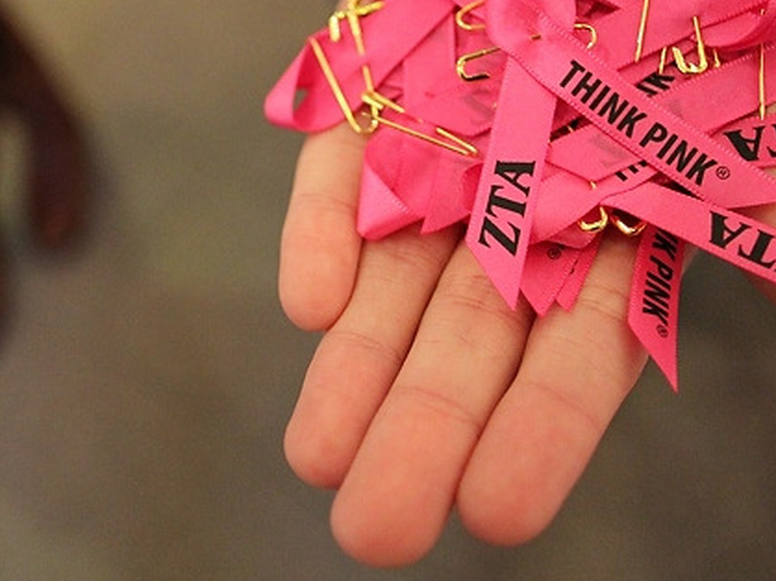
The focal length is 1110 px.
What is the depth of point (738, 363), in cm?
30.0
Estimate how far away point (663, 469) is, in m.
0.285
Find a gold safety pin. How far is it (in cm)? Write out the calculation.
Location: (495, 49)
Opposite edges: (454, 69), (595, 28)
Apparent size = √((595 - 454)² + (69 - 28)²) = 147 px
Physical size ≈ 2.9 cm
Distance from the camera = focal length · physical size / apparent size = 1110 · 2.9 / 147 = 21.9 cm
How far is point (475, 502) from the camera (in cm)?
17.7
